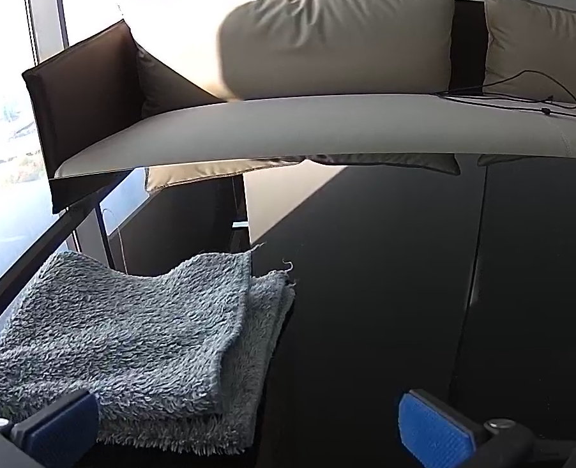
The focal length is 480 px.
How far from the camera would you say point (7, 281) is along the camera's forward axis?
1.111 feet

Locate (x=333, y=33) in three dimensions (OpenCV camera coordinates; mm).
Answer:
(130, -549, 1214)

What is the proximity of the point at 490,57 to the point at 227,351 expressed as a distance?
57.96 inches

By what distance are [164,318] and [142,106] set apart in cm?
127.1

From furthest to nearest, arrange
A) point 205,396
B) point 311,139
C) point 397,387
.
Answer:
1. point 311,139
2. point 397,387
3. point 205,396

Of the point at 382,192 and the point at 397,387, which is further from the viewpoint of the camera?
the point at 382,192

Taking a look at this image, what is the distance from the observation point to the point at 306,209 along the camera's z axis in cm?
41.4

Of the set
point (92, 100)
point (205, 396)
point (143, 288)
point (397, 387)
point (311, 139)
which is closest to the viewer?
point (205, 396)

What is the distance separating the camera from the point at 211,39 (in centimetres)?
121.0

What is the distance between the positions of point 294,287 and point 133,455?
5.96 inches

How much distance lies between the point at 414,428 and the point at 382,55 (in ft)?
4.169

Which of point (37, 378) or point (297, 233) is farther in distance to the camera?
point (297, 233)

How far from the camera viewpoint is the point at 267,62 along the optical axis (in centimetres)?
123.0

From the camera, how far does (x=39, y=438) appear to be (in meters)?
0.084

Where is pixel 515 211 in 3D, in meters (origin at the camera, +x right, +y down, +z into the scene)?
(0.202, -0.024, 0.390)

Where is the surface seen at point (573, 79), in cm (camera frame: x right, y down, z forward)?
(90.3, -50.8, 125.0)

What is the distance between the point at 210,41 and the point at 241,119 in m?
0.353

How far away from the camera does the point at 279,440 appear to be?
0.606 feet

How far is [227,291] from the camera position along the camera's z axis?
0.257 m

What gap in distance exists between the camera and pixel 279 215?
0.407m

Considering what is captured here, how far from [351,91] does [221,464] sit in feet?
4.006

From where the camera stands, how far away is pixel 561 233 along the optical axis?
34.9cm

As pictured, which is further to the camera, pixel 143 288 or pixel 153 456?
pixel 143 288
